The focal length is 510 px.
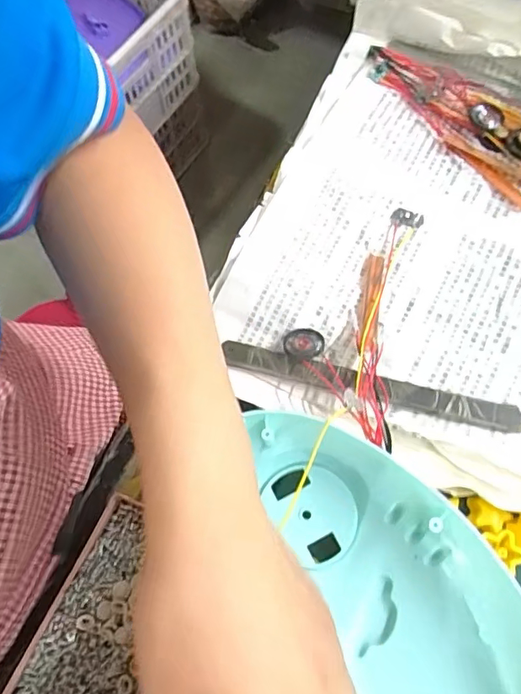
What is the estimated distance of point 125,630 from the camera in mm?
279

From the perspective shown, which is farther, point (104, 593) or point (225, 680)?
point (104, 593)

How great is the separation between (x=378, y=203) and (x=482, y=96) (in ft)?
0.468

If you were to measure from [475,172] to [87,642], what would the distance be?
0.423 m

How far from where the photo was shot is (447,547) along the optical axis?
0.814 feet

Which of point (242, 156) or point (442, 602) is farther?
point (242, 156)

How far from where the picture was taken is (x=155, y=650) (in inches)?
6.35

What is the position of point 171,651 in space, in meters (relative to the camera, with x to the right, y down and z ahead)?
(-0.029, 0.098, 0.159)

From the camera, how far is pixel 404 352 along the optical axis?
1.151 feet

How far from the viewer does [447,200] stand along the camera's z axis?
1.307 ft

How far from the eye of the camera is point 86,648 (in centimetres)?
27.8

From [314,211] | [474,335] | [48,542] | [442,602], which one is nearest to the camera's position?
[442,602]

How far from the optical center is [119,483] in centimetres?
32.0

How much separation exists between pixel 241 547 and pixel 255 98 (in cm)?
166.0

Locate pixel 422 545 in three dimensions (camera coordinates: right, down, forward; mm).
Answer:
(82, 101, 253)

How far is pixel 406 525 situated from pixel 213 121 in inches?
47.09

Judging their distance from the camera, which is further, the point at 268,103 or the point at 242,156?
the point at 268,103

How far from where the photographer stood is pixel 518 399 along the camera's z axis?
33.3 centimetres

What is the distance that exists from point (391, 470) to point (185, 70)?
113.1 centimetres

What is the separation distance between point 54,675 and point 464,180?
43.5 cm

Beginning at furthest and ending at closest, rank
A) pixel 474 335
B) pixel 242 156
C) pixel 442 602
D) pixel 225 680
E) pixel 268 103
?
pixel 268 103 > pixel 242 156 > pixel 474 335 > pixel 442 602 > pixel 225 680

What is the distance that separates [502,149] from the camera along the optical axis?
0.410 metres

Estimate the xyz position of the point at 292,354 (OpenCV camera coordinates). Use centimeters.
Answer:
(2.2, 0.6, 34.4)
